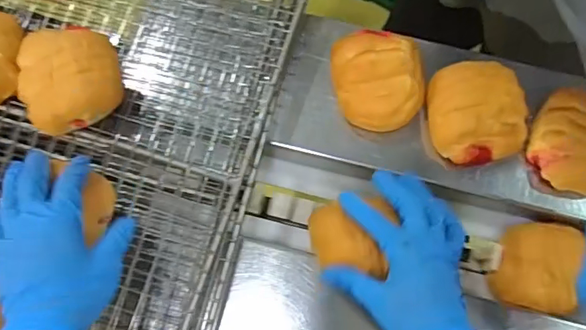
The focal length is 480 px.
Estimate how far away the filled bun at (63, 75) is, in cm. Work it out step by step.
Edges: (69, 27), (69, 134)
True size ≈ 10.2 cm
Apparent size = 134 - 27 = 107 px
Distance from the camera = focal length · true size / apparent size = 480 · 10.2 / 107 = 45.8 cm
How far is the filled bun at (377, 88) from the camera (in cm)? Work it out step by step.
Edges: (377, 31), (377, 133)
True size ≈ 10.4 cm
Apparent size = 133 - 31 = 102 px
Distance from the camera = focal length · true size / apparent size = 480 · 10.4 / 102 = 48.9 cm
